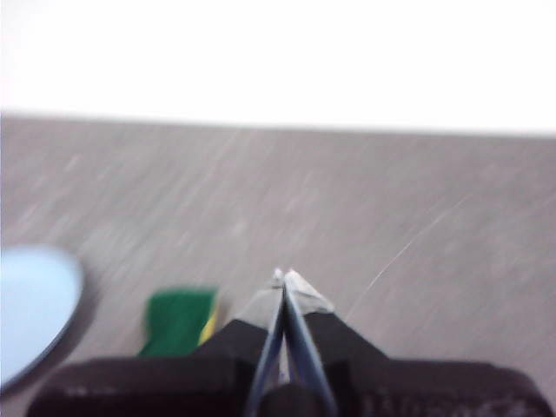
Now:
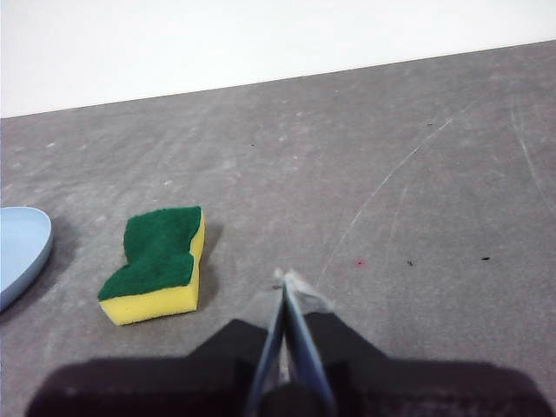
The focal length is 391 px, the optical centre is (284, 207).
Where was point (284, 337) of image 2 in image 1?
on the gripper
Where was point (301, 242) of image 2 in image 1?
hidden
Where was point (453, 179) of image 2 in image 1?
[441, 284]
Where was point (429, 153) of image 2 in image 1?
[423, 249]
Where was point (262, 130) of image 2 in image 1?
[274, 189]
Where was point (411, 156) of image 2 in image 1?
[407, 250]
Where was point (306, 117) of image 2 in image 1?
[316, 180]
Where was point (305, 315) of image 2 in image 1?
on the gripper
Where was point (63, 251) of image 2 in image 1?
[87, 303]
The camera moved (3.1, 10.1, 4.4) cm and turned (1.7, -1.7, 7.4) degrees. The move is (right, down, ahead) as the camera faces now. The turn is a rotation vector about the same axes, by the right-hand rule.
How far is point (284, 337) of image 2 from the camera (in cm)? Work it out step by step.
Same point in image 1: it moves with the camera, so can't triangulate
Estimated depth ≈ 12.3 cm
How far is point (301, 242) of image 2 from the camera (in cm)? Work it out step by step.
Same point in image 1: hidden, so can't triangulate
Estimated depth ≈ 33.9 cm
